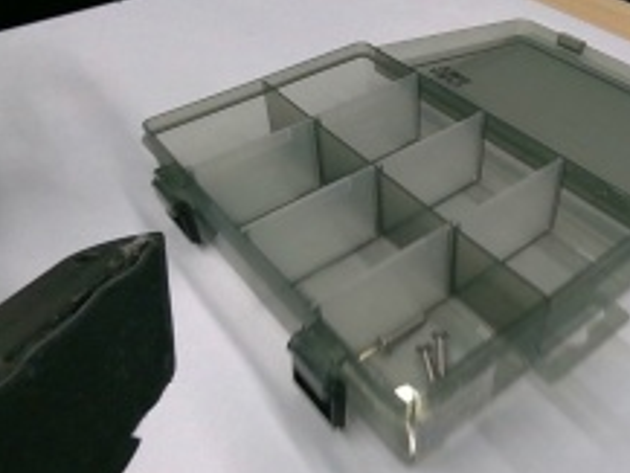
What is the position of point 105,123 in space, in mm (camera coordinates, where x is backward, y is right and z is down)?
(-386, -120, -67)

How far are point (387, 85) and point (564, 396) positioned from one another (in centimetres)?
17.1

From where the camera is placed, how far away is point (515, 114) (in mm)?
341

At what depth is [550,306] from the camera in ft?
0.649

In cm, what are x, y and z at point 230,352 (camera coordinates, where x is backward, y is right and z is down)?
(-25.4, -3.1, 4.5)

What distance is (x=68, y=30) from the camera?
19.13 inches

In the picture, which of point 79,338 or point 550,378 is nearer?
point 79,338

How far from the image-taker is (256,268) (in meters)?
0.236

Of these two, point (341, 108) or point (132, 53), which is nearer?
point (341, 108)

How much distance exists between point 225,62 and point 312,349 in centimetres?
27.2

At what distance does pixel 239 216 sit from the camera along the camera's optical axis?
30.1cm

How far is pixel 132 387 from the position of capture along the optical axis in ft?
0.263

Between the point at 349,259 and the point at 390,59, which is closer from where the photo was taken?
the point at 349,259

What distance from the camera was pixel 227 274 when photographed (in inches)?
11.19

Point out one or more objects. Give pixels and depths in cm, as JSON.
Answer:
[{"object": "lid", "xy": [614, 120], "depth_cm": 32.8}]

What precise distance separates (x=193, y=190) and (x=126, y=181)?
3.34 inches

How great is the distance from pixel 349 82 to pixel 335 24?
0.417 ft

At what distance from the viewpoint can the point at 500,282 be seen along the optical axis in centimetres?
22.0
